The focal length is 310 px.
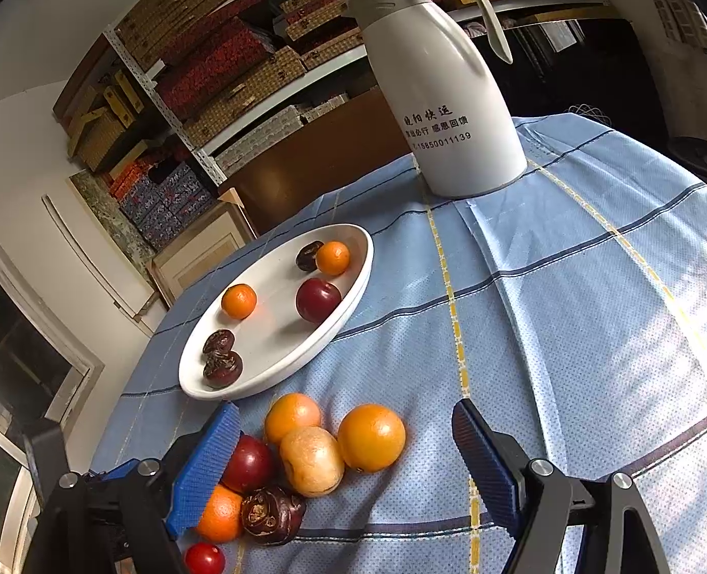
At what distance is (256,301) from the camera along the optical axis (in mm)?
382

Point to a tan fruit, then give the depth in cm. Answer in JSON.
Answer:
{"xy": [310, 460], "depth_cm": 14.8}

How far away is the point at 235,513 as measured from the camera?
0.495ft

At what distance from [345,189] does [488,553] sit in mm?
594

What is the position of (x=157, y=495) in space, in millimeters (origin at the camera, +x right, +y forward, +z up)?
(-51, 55, -52)

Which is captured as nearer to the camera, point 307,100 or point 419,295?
point 419,295

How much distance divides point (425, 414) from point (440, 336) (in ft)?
0.201

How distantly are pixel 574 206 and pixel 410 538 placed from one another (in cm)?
29.4

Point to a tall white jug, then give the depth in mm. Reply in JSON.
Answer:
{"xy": [447, 100], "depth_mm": 278}

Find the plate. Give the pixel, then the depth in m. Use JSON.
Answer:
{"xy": [293, 365], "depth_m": 0.226}

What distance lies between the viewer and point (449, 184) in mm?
350

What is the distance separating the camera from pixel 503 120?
29.2cm

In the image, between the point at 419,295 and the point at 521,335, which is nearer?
the point at 521,335

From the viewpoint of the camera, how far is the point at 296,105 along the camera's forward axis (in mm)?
1076

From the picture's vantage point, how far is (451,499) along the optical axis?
12.5cm

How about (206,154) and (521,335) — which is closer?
(521,335)

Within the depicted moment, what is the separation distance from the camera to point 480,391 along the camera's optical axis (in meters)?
0.164

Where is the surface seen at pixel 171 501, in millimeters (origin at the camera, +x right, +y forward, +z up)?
(-46, 55, -53)

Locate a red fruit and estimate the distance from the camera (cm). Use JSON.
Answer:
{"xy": [248, 464], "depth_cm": 16.7}

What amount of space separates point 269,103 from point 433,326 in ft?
3.663

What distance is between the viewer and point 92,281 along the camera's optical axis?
1.089 m
